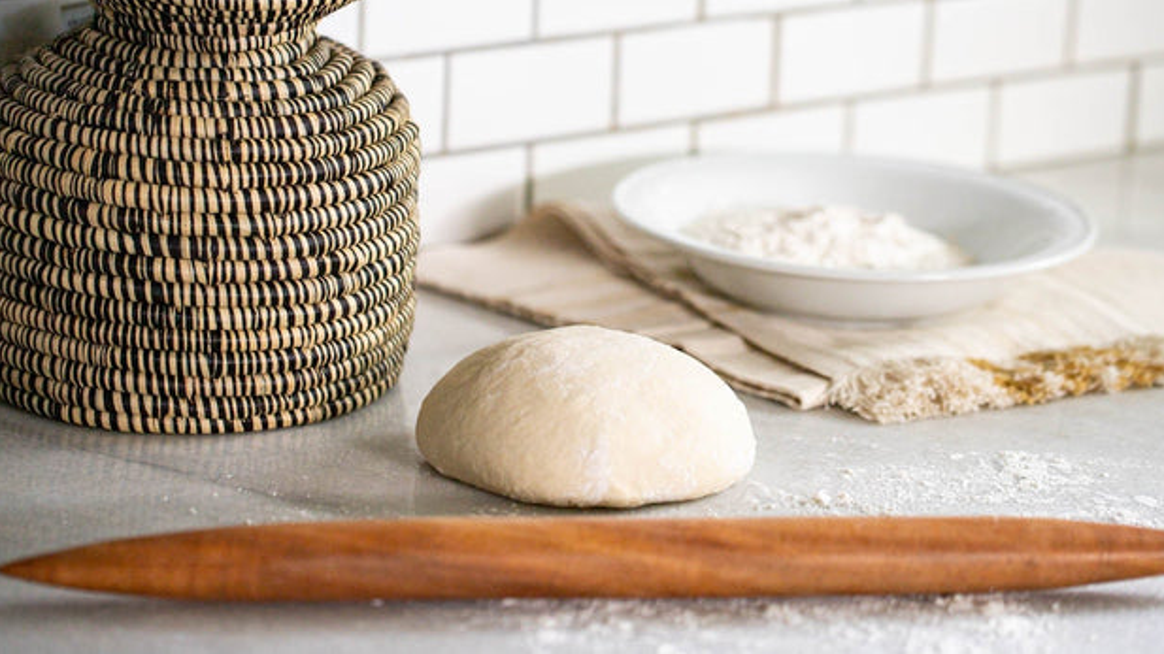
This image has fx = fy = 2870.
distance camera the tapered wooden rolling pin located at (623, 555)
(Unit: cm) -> 118.4 cm or so.
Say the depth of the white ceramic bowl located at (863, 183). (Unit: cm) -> 169.1 cm.
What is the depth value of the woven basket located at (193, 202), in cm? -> I'd estimate 129.9 cm.
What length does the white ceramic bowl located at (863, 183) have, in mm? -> Maybe 268 mm.
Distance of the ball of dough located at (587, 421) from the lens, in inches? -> Maybe 50.3 in.
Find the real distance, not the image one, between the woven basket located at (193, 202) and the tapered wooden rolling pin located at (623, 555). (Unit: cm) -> It's about 26.7 cm.
